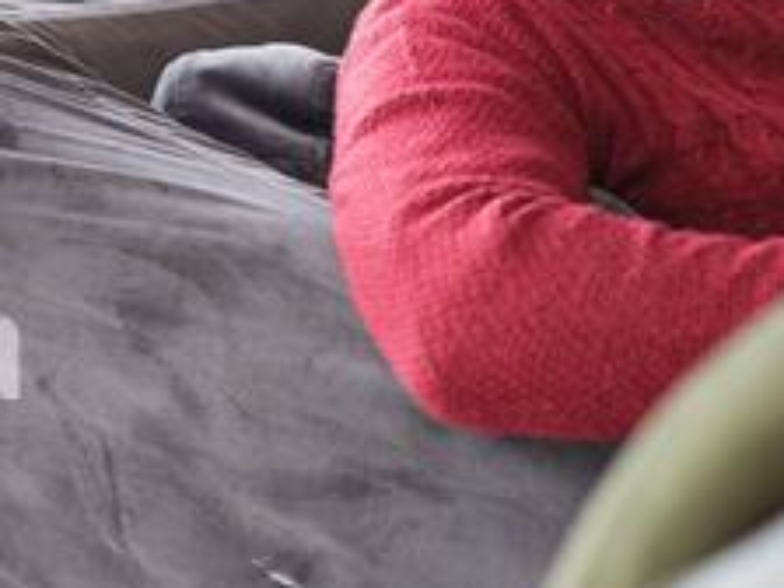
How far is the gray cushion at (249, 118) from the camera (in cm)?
253.2
